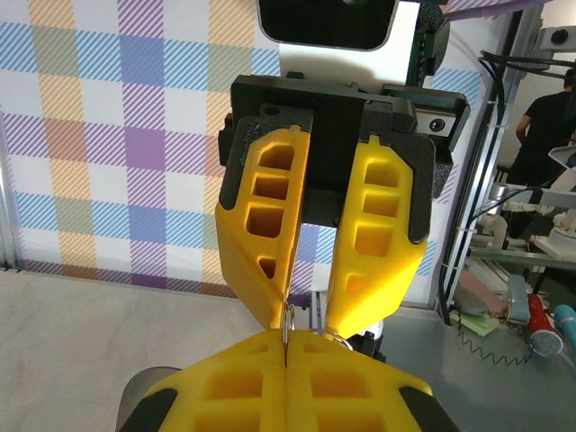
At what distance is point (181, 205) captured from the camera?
800mm

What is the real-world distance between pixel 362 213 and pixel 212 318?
0.661 m

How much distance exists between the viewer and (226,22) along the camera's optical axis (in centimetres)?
66.1

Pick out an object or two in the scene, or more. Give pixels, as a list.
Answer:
- keyring (288, 317)

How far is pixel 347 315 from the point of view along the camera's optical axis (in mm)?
95

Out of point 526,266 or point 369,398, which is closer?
point 369,398

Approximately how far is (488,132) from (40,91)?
0.907 metres

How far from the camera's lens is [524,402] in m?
0.583

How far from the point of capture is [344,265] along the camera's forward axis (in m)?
0.100

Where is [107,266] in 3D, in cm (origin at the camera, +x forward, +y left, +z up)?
(86.7, 43.2, -12.2)

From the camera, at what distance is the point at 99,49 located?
69.6 centimetres

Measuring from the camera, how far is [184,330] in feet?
2.196

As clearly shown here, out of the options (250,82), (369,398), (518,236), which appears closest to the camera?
(369,398)

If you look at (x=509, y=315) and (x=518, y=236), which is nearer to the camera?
(x=509, y=315)

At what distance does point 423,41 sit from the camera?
22.9cm

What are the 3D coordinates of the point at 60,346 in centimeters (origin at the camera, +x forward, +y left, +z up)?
(59.6, 37.9, -22.1)

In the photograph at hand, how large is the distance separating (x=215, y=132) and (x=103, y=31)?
28.5cm

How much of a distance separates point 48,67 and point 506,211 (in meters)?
1.330
